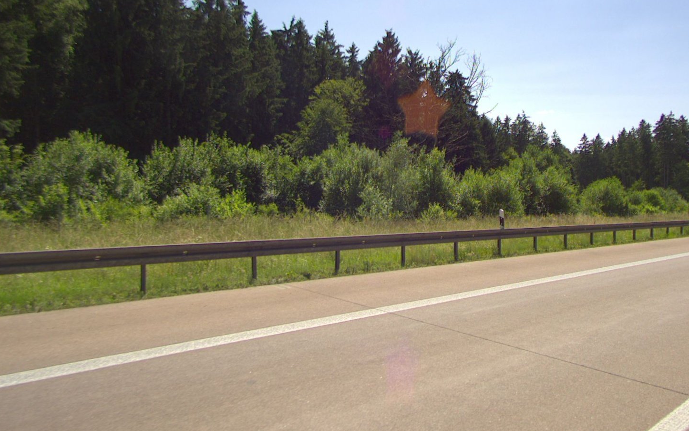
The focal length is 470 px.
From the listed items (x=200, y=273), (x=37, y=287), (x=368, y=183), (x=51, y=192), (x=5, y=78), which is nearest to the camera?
(x=37, y=287)

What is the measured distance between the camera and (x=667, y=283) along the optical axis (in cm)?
850

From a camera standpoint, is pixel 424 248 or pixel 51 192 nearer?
pixel 424 248

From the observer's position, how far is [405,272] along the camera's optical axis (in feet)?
32.8

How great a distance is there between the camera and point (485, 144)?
62.1 metres

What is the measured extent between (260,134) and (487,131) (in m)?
35.2

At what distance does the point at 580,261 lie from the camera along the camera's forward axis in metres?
11.7

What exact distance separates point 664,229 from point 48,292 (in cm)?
2819

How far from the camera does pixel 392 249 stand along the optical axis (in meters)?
13.8

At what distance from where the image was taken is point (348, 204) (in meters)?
33.5

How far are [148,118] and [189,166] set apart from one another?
7.64 m

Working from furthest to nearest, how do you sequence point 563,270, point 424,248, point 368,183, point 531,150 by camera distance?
point 531,150, point 368,183, point 424,248, point 563,270

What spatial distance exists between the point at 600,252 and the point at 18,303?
46.7 ft

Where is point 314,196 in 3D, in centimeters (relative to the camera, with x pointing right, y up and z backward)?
(-252, 160, -4098)

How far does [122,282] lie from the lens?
876 centimetres

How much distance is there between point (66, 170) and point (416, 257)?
19.7 metres

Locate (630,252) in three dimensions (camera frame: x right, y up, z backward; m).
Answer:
(8.75, -1.09, -13.94)

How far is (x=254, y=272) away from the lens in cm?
1012

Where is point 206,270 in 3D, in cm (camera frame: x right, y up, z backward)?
(-281, -109, -1001)

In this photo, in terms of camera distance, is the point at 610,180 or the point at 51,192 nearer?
the point at 51,192

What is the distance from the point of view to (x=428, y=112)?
53173mm

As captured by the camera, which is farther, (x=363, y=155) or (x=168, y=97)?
(x=168, y=97)

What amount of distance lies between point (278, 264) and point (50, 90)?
47.2 meters
